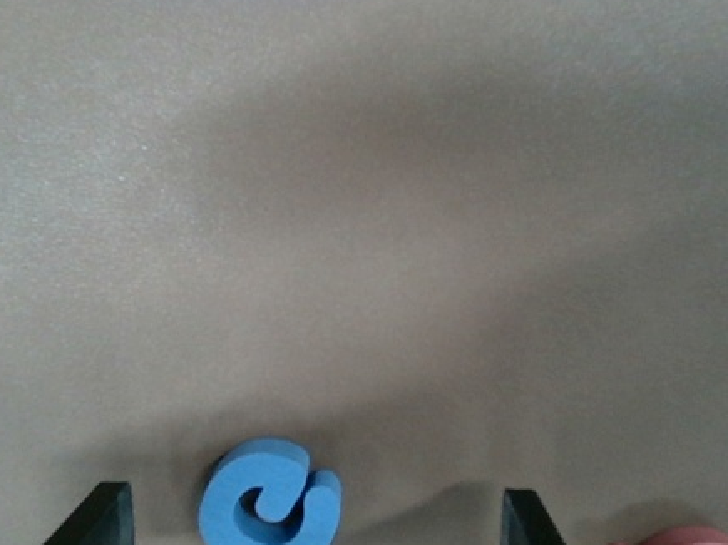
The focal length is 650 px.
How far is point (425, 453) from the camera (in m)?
0.154
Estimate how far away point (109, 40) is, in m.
0.136
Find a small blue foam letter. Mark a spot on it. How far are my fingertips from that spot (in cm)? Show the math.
Where the fingertips would meet: at (317, 521), depth: about 16.4 cm
Small blue foam letter: at (270, 515), depth: about 14.9 cm
Ahead = object depth - fingertip depth = 14.9 - 16.4 = -1.5 cm
Right of the fingertips: about -1.0 cm
Down from the fingertips: about -0.7 cm
Total distance = sqrt(ahead^2 + right^2 + down^2) = sqrt((-1.5)^2 + (-1.0)^2 + (-0.7)^2) = 1.9 cm
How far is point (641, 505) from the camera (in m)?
0.157
